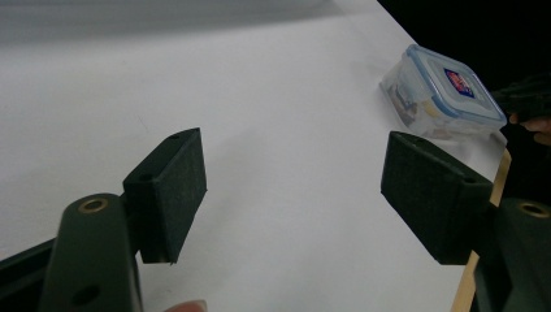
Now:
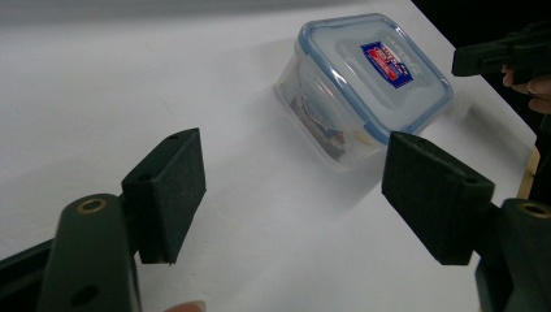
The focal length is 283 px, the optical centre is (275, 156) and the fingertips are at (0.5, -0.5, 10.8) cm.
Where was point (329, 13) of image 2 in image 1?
[306, 28]
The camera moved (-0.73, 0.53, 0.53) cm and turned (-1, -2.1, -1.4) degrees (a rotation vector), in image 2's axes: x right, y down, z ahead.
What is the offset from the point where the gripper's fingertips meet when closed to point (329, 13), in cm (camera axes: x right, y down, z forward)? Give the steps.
Match in image 1: (306, 28)
Lens distortion: small
Without the rotation = (306, 28) rotated by (1, 2.1, 1.4) degrees = (320, 22)
Parallax in x = 320 - 329 = -9 px, too small to triangulate
Depth by eye ≈ 30.4 cm
Right of the camera = (x - centre x) * depth / focal length = (329 - 275) * 30.4 / 283 = 5.8 cm
Down from the camera = (y - centre y) * depth / focal length = (13 - 156) * 30.4 / 283 = -15.4 cm
Offset = (right, down, depth) - fingertips = (5.8, -15.4, 30.4) - (0.5, -0.5, 10.8) = (5.3, -14.9, 19.6) cm
Between the fingers? no
